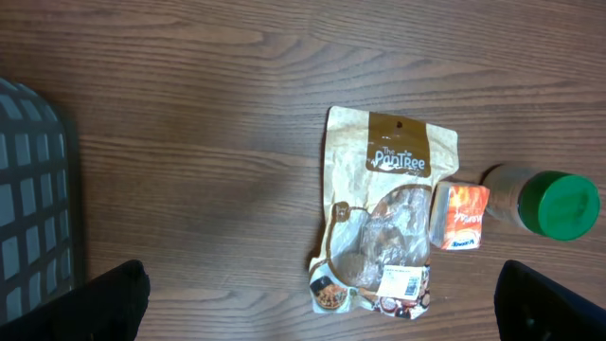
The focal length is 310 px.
Operator: Tracing a straight line with your finger from the jar at pixel x=543, y=200 toward the white barcode label at pixel x=401, y=280, do you move left or right?
Robot: Left.
Operator: If a crop box centered on the white barcode label at pixel x=401, y=280 were slid until it was centered on the jar at pixel x=543, y=200, would it slide right or left?
Robot: Right.
